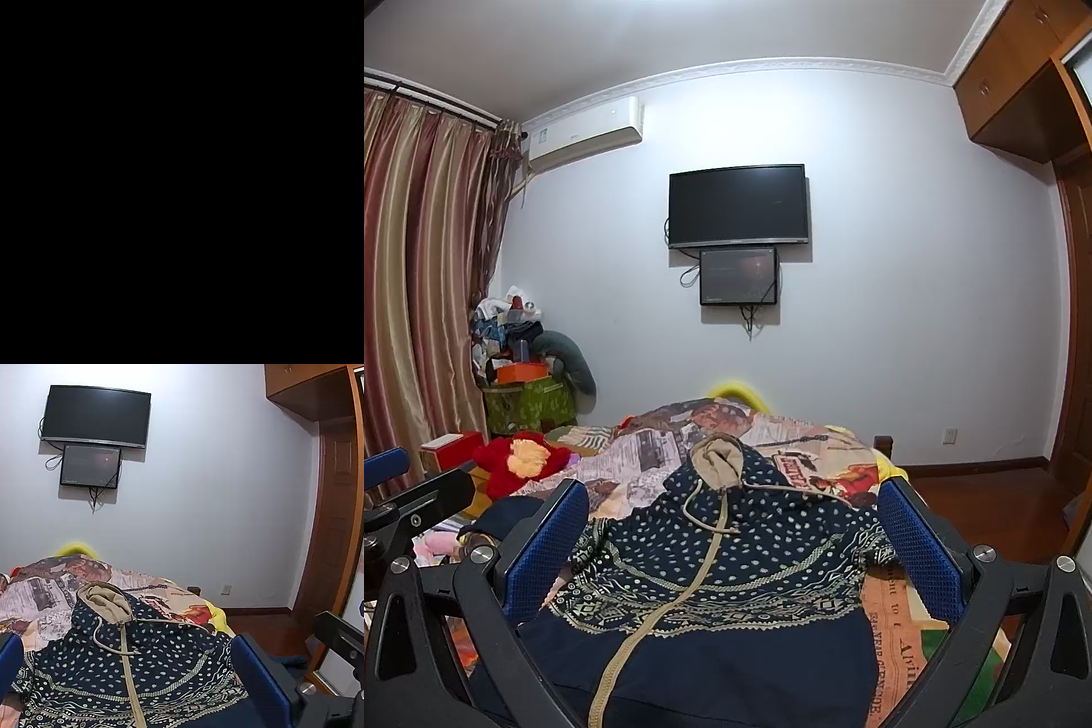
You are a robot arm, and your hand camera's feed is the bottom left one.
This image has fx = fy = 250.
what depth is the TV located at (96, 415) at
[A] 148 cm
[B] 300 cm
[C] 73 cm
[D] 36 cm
A
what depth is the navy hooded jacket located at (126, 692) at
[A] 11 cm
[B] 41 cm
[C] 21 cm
B
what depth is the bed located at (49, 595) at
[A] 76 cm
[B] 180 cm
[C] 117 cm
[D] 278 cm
A
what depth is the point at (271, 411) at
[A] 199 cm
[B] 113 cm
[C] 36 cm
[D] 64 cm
A
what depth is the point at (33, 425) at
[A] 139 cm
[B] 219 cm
A
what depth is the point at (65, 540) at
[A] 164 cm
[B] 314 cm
A
